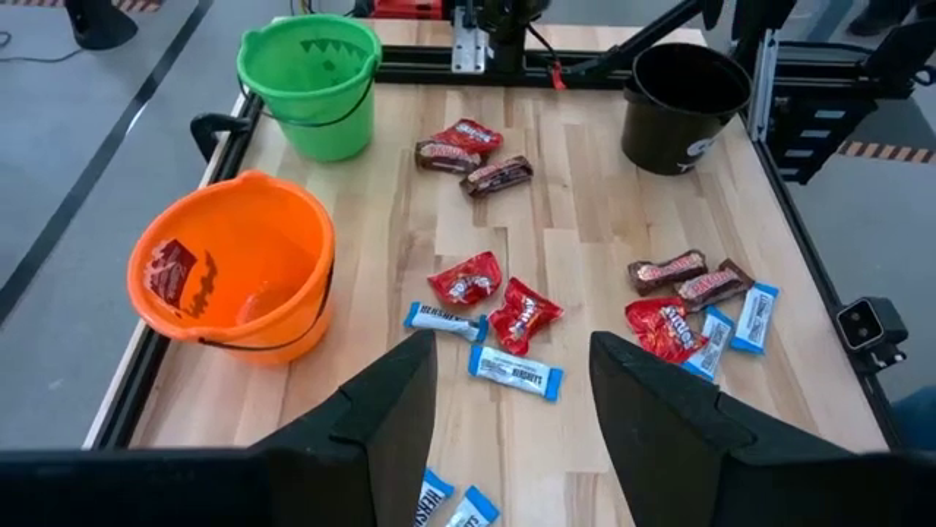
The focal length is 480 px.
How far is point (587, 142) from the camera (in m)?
0.681
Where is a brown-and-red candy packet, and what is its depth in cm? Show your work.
Location: (528, 312)
Edge pixels: (503, 346), (538, 294)
Apparent size = √((538 − 503)² + (346 − 294)²) = 63 px
True size ≈ 6.9 cm
Distance from the camera = focal length × true size ÷ apparent size = 480 × 6.9 ÷ 63 = 52.6 cm
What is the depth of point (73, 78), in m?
2.024
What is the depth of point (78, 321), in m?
1.413
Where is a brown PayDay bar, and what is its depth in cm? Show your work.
Location: (651, 275)
Edge pixels: (631, 280), (705, 262)
Apparent size = √((705 − 631)² + (280 − 262)²) = 76 px
True size ≈ 9.0 cm
Distance from the camera = focal length × true size ÷ apparent size = 480 × 9.0 ÷ 76 = 56.8 cm
